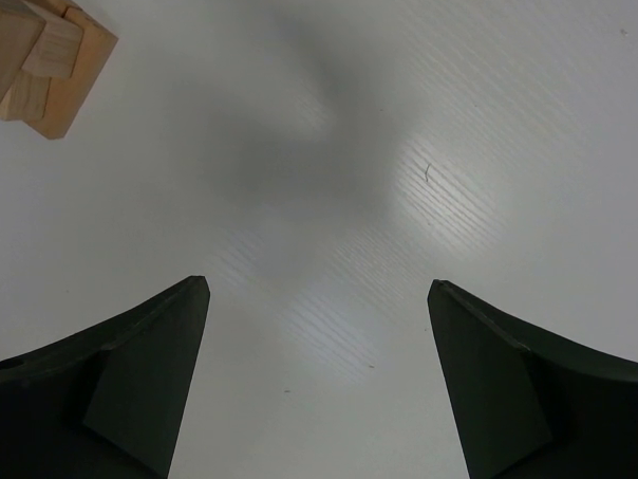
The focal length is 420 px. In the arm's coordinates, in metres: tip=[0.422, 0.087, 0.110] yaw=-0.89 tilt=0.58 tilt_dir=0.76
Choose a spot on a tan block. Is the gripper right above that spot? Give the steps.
Tan block: pixel (53, 55)
Spot straight below the gripper: (327, 211)
Gap right in the image ≈ -0.144 m
Gap up in the image ≈ 0.092 m
Image right, in the arm's axes = (cos(yaw), sin(yaw)) = (cos(-0.89), sin(-0.89)) = (0.629, -0.777)
Image up, in the arm's axes = (-sin(yaw), cos(yaw)) = (0.777, 0.629)
Move = gap right × image right + gap up × image up = -0.144 × (0.629, -0.777) + 0.092 × (0.777, 0.629) = (-0.019, 0.170) m
Target = tip + move = (0.422, 0.087) + (-0.019, 0.170) = (0.403, 0.257) m
Length of the move = √((-0.019)² + 0.170²) = 0.171 m
Lined up (within 0.02 m)? 0.171 ≥ 0.02, so no
